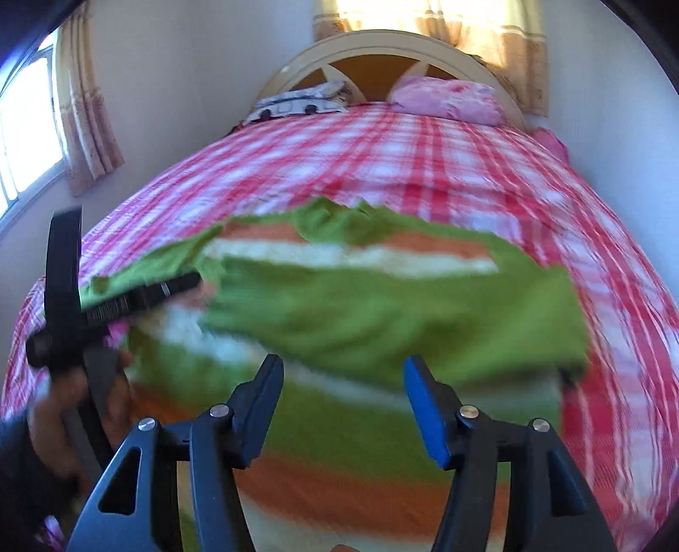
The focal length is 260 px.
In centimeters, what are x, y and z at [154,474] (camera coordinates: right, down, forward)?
(-4.9, 4.7, 4.2)

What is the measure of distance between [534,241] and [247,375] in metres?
0.357

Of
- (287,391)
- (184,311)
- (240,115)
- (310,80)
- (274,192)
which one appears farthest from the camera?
(240,115)

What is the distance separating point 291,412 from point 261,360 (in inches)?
1.77

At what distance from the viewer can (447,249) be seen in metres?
0.258

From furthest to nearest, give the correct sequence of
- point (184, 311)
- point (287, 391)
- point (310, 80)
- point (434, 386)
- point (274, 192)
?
1. point (310, 80)
2. point (274, 192)
3. point (184, 311)
4. point (287, 391)
5. point (434, 386)

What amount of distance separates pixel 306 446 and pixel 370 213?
26.6cm

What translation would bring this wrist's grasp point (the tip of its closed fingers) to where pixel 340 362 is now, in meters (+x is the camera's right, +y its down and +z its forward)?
(-0.003, 0.008, 0.034)

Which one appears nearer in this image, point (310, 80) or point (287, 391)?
point (287, 391)

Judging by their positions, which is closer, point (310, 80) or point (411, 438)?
point (411, 438)

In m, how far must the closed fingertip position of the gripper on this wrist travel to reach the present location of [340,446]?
0.050

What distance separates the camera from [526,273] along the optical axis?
0.207 m

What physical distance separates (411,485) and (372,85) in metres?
1.780

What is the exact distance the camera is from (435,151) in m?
0.527

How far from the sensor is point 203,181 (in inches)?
21.64

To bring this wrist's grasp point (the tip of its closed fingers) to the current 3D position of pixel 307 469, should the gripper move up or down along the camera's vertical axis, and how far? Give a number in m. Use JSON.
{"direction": "down", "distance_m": 0.061}

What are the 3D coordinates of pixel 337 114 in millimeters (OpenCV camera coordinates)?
(-26, -852, 1045)

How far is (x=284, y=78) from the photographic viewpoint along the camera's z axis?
4.266ft

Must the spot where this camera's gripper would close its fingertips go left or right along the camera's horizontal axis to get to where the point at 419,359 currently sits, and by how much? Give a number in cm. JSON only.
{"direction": "right", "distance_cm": 3.1}

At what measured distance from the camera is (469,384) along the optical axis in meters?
0.144

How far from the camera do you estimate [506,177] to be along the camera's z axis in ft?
1.355

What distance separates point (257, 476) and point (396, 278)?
18.2 cm

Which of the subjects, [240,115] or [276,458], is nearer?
[276,458]

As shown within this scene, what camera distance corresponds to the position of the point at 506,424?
6.5cm

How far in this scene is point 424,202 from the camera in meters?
0.342

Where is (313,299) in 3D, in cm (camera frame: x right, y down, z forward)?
(-2.3, 0.5, 20.4)

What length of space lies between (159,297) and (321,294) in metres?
0.130
